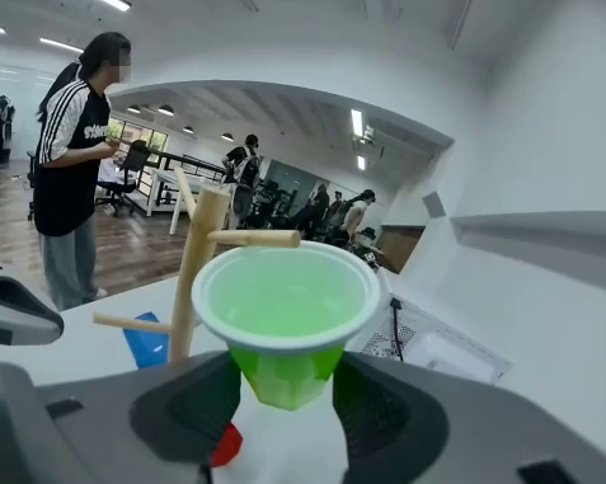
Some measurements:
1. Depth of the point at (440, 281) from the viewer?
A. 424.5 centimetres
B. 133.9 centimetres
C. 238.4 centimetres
B
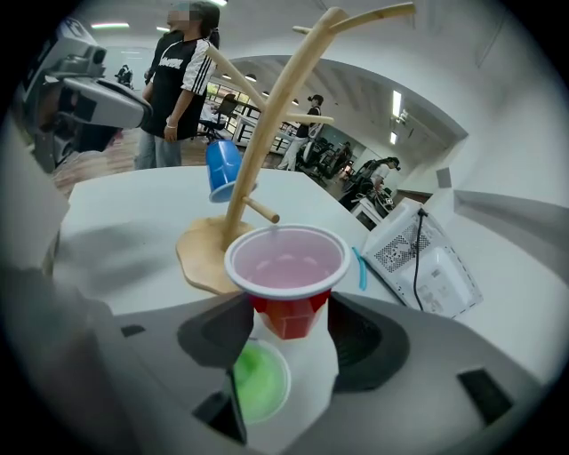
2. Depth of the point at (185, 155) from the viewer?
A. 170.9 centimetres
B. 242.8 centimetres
A
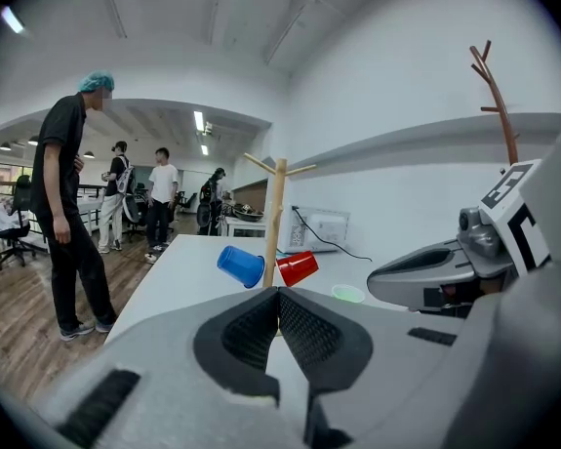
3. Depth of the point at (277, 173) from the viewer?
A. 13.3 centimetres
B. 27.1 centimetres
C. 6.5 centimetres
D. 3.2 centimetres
B
